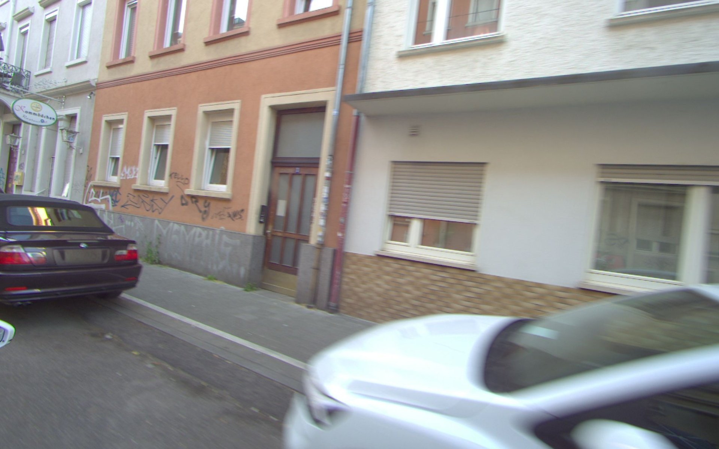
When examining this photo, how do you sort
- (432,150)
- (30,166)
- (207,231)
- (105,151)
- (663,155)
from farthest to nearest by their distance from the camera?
1. (30,166)
2. (105,151)
3. (207,231)
4. (432,150)
5. (663,155)

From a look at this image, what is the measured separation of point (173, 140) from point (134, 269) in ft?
16.1

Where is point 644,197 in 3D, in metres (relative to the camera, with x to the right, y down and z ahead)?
(3.41, -0.43, 4.45)

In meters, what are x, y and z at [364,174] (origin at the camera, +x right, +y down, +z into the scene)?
(0.05, -0.95, 6.03)

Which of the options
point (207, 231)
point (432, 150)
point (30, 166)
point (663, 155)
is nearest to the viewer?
point (663, 155)

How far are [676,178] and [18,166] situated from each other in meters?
19.2

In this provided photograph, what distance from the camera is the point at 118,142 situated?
10563 mm

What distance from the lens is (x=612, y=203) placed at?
463 centimetres

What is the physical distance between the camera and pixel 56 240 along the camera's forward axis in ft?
13.7

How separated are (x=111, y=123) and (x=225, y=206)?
5.99m

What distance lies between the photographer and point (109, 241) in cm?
466

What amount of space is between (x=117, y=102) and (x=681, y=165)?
40.5ft

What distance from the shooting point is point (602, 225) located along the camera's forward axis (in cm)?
464

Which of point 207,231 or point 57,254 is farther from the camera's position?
point 207,231

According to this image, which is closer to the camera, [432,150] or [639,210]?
[639,210]

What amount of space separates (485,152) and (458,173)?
0.45 metres

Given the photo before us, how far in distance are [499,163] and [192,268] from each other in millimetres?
6456

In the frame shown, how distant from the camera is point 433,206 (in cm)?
543

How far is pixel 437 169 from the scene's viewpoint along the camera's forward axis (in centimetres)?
545

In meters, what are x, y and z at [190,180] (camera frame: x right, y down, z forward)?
(-3.88, -1.17, 8.39)

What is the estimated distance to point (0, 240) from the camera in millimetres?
4020

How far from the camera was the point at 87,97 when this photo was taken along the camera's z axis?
36.9 ft
